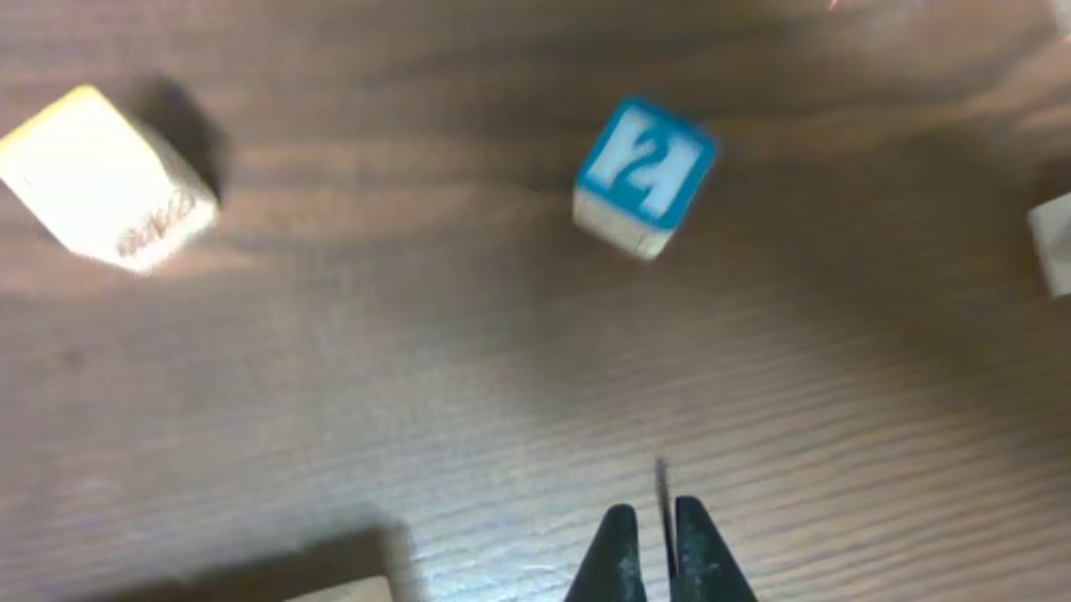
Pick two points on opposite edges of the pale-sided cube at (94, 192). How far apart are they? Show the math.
True size: about 3.3 cm
Edge pixels: (53, 231), (156, 135)
Apparent size = sqrt((156 - 53)^2 + (231 - 135)^2) = 141 px
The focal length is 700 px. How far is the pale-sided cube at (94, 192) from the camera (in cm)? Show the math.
Distance = focal length * true size / apparent size = 700 * 3.3 / 141 = 16.4 cm
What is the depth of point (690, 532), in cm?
8.3
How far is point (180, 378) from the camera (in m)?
0.194
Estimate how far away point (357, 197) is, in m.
0.207
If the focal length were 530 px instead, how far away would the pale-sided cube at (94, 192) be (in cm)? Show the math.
Distance = focal length * true size / apparent size = 530 * 3.3 / 141 = 12.4 cm
